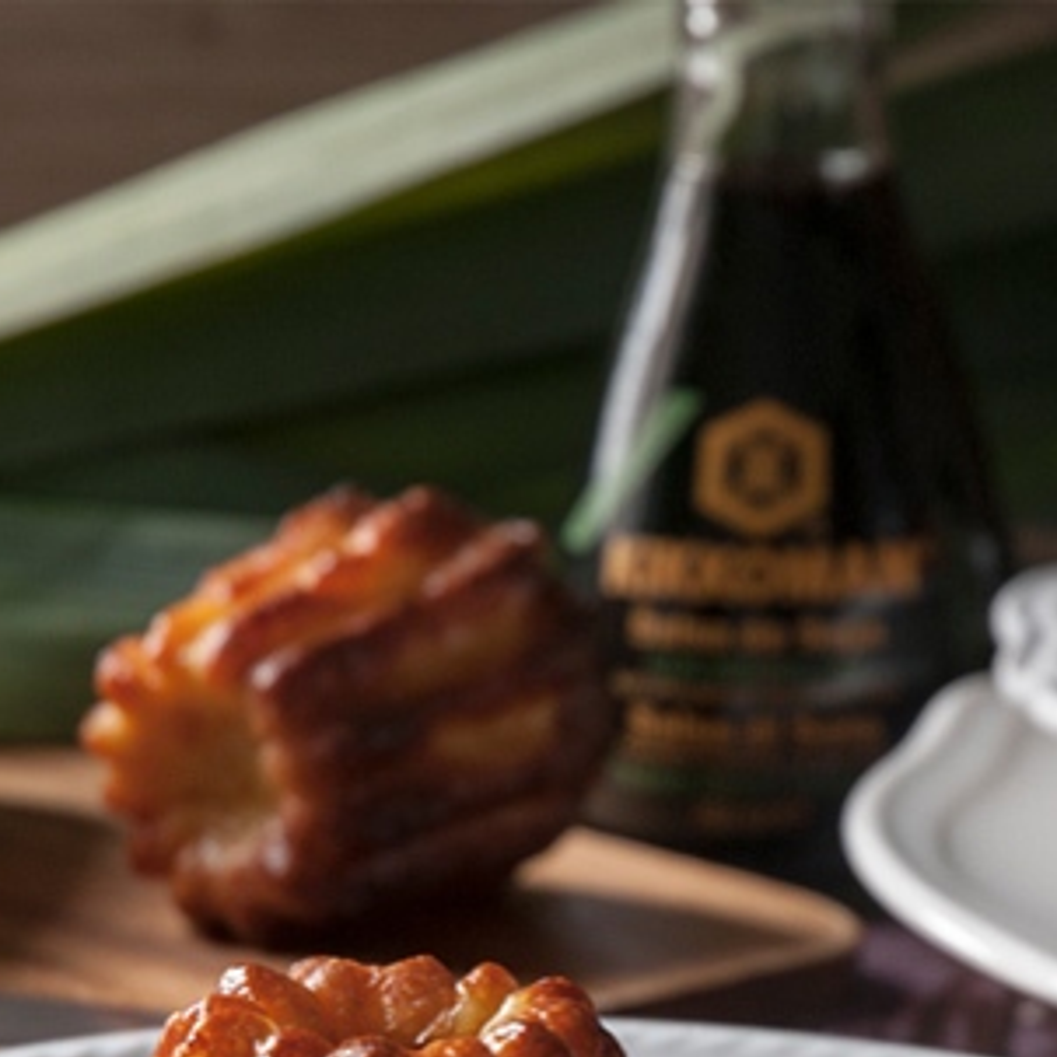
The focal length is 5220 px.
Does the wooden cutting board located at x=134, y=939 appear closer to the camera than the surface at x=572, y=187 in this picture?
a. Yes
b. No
a.
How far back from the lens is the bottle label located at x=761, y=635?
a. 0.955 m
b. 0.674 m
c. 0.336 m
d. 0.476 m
b.
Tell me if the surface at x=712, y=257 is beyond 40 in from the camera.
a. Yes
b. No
b.
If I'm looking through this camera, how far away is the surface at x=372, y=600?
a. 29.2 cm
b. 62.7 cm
b.
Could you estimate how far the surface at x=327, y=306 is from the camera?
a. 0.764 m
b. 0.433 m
a.
